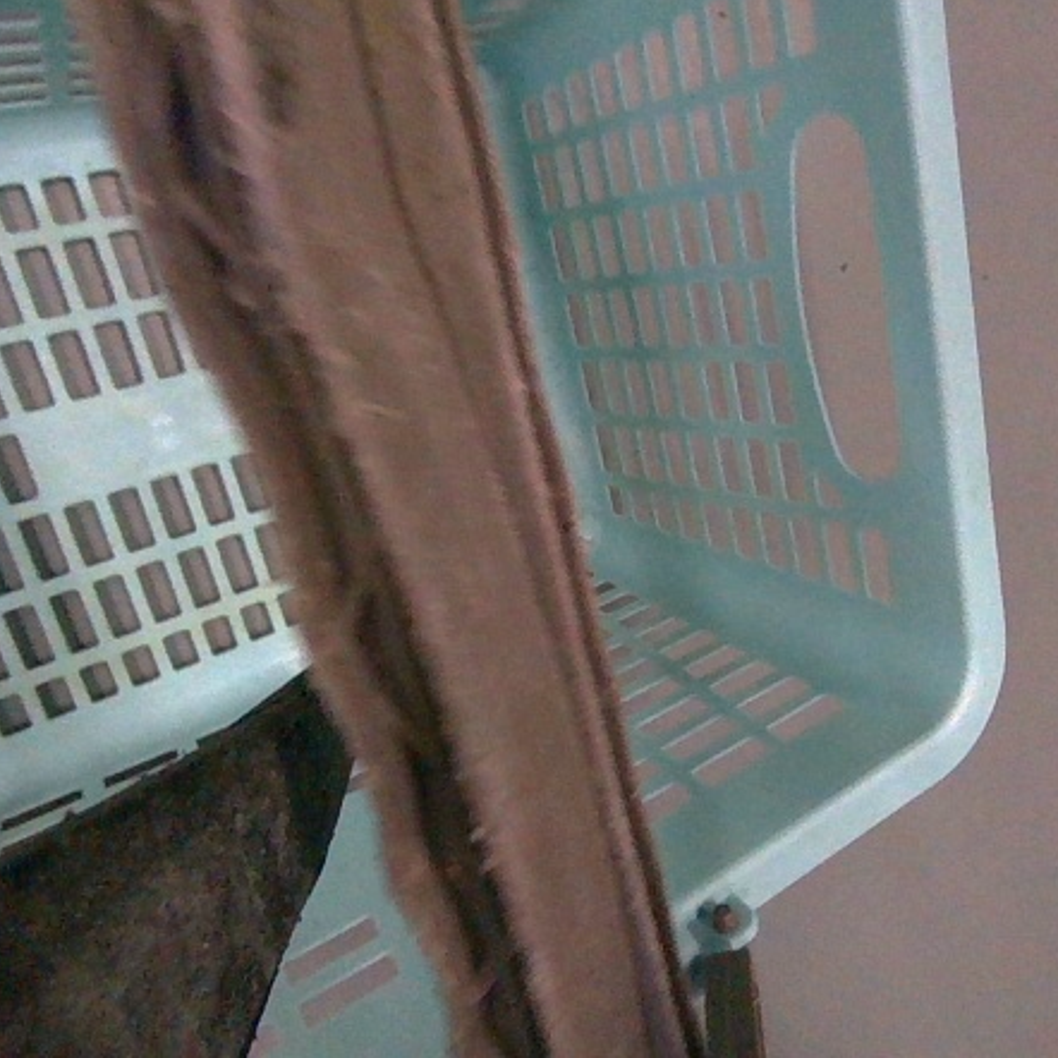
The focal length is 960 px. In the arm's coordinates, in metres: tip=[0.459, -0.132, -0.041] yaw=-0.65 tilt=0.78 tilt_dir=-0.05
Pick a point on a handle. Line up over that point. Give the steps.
Handle: at (365, 386)
Going straight down, the gripper lands at: (132, 470)
Offset right in the image ≈ -0.043 m, ignoring height (the point only appears right of the landing spot because of the viewpoint)
Offset up in the image ≈ 0.032 m
Image right, in the arm's axes = (cos(yaw), sin(yaw)) = (cos(-0.65), sin(-0.65)) = (0.796, -0.605)
Image up, in the arm's axes = (-sin(yaw), cos(yaw)) = (0.605, 0.796)
Move = offset right × image right + offset up × image up = -0.043 × (0.796, -0.605) + 0.032 × (0.605, 0.796) = (-0.015, 0.051) m
Target = tip + move = (0.459, -0.132) + (-0.015, 0.051) = (0.444, -0.081) m
Length of the move = √((-0.015)² + 0.051²) = 0.053 m
Lined up before the move (within 0.02 m)? 0.053 ≥ 0.02, so no
